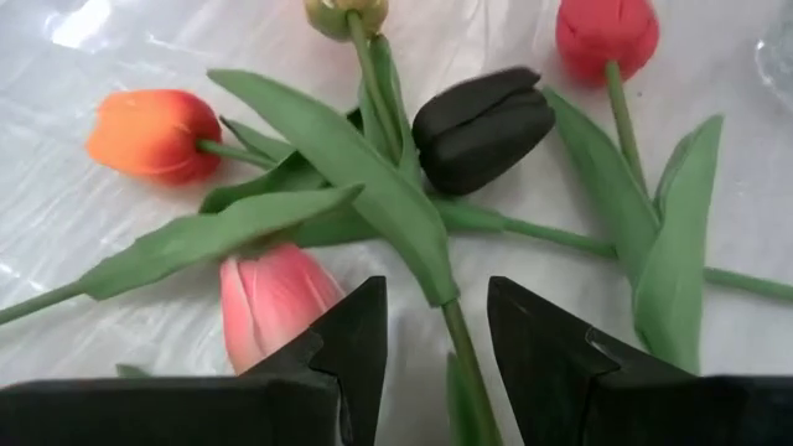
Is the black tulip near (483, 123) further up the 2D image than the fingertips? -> yes
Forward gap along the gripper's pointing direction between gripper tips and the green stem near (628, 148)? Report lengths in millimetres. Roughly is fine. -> 39 millimeters
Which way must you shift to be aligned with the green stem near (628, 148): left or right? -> right
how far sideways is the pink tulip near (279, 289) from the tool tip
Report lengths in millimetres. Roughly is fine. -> left 41 millimeters
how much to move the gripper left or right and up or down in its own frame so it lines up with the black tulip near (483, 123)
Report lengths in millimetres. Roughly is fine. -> right 15 millimeters, up 43 millimeters
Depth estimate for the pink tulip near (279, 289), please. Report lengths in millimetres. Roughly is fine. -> 103 millimeters
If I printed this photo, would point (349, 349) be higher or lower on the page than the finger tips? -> lower
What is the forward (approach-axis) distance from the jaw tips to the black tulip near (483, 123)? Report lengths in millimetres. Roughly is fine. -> 28 millimeters
